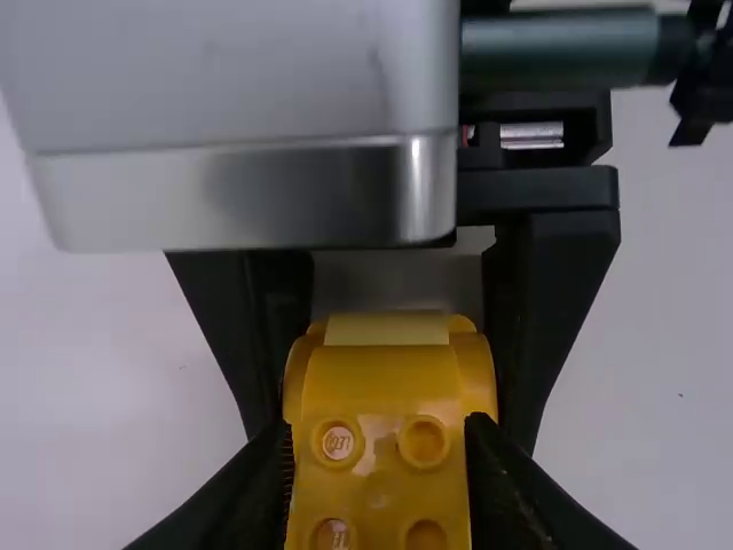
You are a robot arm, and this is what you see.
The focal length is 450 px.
> please estimate depth for point (x=241, y=507)
Measure in cm.
6.1
> how far between point (x=661, y=190) and point (x=231, y=453)
Measure in cm.
18.1
> Which of point (x=277, y=478) and point (x=639, y=371) is the camera farther from?
point (x=639, y=371)
> Point (x=661, y=190) or point (x=215, y=458): which one is farther away from the camera?
point (x=661, y=190)
